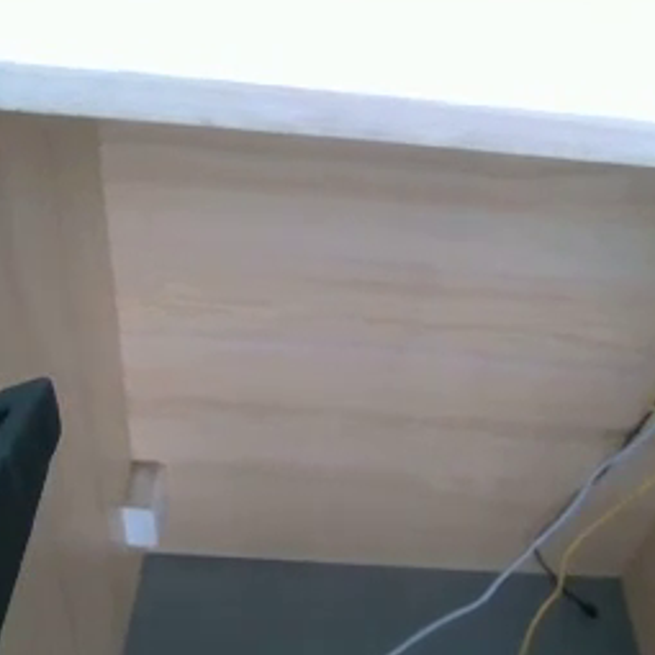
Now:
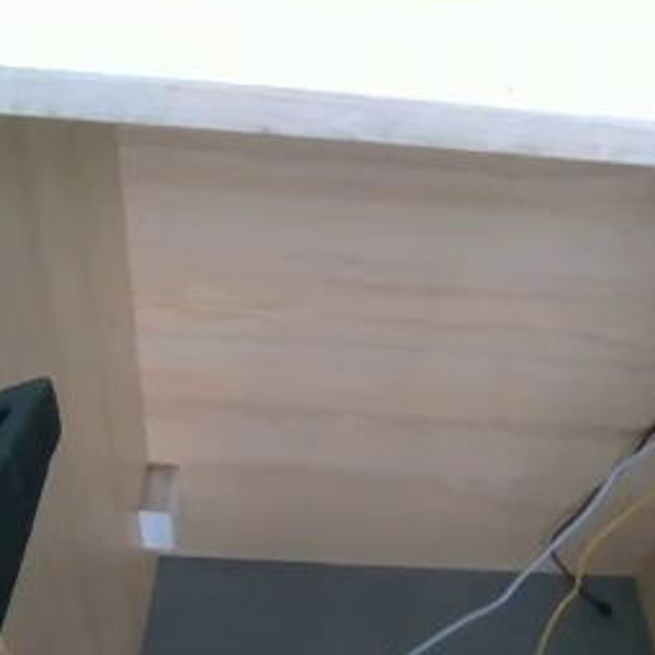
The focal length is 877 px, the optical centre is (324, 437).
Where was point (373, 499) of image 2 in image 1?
[357, 498]
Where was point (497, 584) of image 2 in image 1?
[479, 583]
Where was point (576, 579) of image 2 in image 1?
[559, 579]
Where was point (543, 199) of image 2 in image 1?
[524, 198]
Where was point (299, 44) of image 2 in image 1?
[248, 38]
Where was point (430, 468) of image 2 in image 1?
[413, 467]
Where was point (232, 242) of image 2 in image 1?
[214, 239]
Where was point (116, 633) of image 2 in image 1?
[96, 629]
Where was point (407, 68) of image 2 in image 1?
[355, 62]
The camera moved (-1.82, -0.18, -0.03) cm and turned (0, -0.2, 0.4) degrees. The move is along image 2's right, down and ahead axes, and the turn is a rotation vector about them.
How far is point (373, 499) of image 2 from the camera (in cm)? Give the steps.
Same point in image 1: (357, 498)
Lens distortion: small
Corrected for the turn = (357, 498) rotated by (0, 0.2, -0.4) degrees = (360, 498)
Disparity in x = 360 − 373 = -13 px
Pixels from centre = 360 − 324 = 36 px
Depth = (focal length × move right − pixels from centre × move ahead) / disparity = (877 × (-1.82) − 36 × (-0.03)) / (-13) = (-1596.14 − (-1.08)) / (-13) = -1595.06 / (-13) = 122.7 cm
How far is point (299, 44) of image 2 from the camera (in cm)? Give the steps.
Same point in image 1: (248, 38)
Lens distortion: small
Corrected for the turn = (248, 38) rotated by (0, 0.2, -0.4) degrees = (248, 39)
Disparity in x = 248 − 299 = -51 px
Pixels from centre = 248 − 324 = -76 px
Depth = (focal length × move right − pixels from centre × move ahead) / disparity = (877 × (-1.82) − (-76) × (-0.03)) / (-51) = (-1596.14 − 2.28) / (-51) = -1598.42 / (-51) = 31.3 cm
